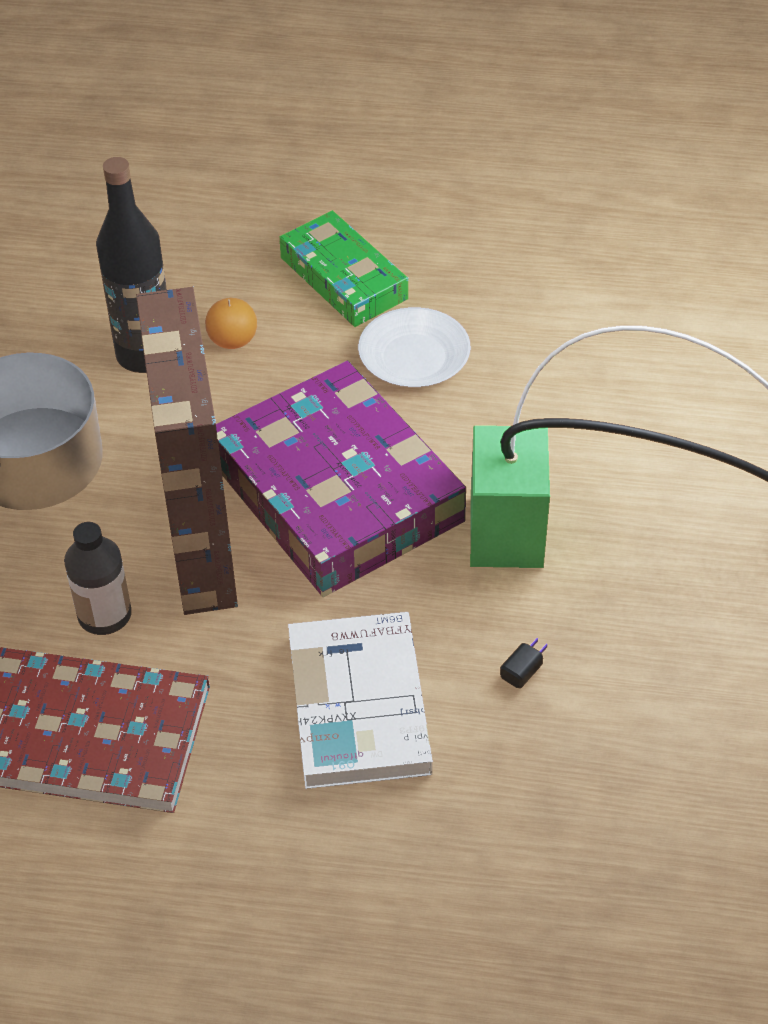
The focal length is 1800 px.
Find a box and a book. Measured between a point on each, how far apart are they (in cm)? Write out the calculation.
Box: pixel (338, 477), depth ≈ 207.5 cm
Book: pixel (97, 728), depth ≈ 190.7 cm
Offset in the image plane ≈ 36.7 cm
Depth offset = 207.5 - 190.7 = 16.8 cm
Straight-line distance = √(offset in the image plane² + depth offset²) = √(36.7² + 16.8²) = 40.4 cm
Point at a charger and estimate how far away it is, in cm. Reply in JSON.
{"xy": [522, 664], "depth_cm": 195.1}
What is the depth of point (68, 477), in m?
2.116
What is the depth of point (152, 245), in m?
2.142
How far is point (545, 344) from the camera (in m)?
2.300
